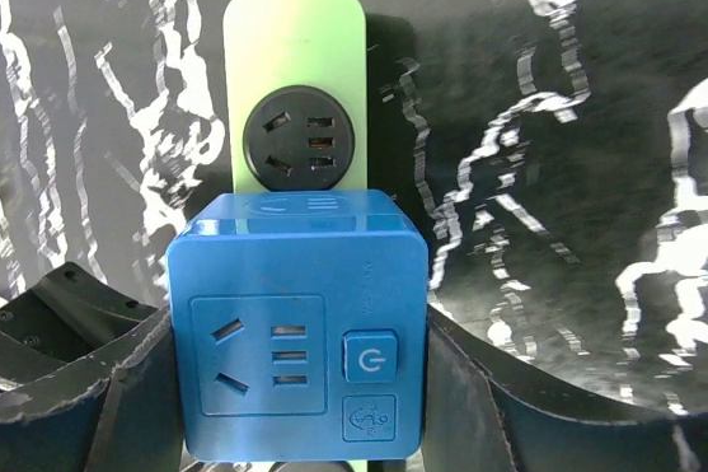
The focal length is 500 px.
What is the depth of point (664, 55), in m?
0.14
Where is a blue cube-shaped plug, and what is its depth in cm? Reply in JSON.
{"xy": [296, 289], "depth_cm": 11.1}
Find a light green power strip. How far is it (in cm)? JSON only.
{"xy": [299, 36], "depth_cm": 15.5}
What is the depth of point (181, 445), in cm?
12.6
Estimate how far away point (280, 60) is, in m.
0.16
